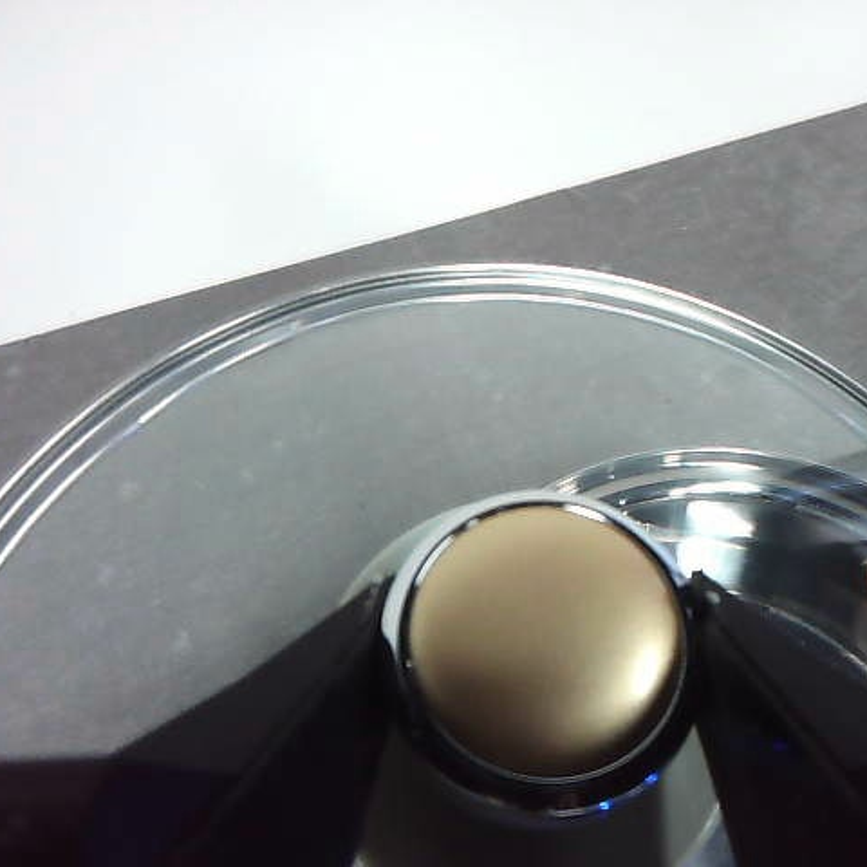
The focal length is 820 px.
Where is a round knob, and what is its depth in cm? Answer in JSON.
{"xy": [546, 627], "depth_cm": 10.5}
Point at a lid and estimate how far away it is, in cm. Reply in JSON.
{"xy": [208, 510], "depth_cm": 55.0}
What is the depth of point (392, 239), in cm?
76.7
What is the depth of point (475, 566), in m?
0.11
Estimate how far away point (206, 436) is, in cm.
50.4
